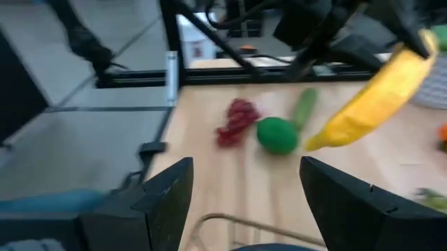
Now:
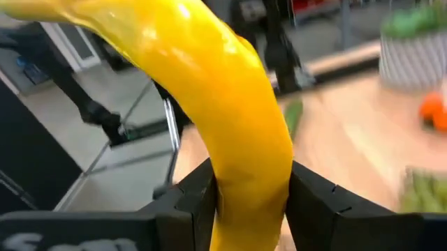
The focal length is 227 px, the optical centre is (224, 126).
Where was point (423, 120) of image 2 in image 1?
[439, 142]
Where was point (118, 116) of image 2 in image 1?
[112, 53]
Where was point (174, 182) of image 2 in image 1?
[165, 141]
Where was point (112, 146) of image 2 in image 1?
[98, 87]
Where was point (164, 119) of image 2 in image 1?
[162, 72]
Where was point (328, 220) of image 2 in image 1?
on the gripper
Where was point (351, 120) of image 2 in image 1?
hidden
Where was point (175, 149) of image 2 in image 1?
[171, 107]
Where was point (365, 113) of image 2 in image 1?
hidden
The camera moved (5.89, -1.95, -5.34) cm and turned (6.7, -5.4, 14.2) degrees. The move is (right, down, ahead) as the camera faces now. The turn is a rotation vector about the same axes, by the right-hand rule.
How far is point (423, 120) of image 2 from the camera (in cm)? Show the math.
Same point in image 1: (439, 142)
Lens distortion: small
Corrected for the turn = (439, 142) rotated by (-6.7, 5.4, -14.2) degrees = (484, 110)
Shift in x = 484 − 423 = 61 px
Pixels from centre = 484 − 224 = 260 px
Depth = (focal length × move right − pixels from centre × move ahead) ÷ shift = (227 × 5.89 − 260 × (-5.34)) ÷ 61 = (1337.03 − (-1388.4)) ÷ 61 = 2725.43 ÷ 61 = 44.7 cm
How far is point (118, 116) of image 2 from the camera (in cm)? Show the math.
Same point in image 1: (112, 53)
Lens distortion: small
Corrected for the turn = (112, 53) rotated by (-6.7, 5.4, -14.2) degrees = (129, 108)
Shift in x = 129 − 118 = 11 px
Pixels from centre = 129 − 224 = -95 px
Depth = (focal length × move right − pixels from centre × move ahead) ÷ shift = (227 × 5.89 − (-95) × (-5.34)) ÷ 11 = (1337.03 − 507.3) ÷ 11 = 829.73 ÷ 11 = 75.4 cm
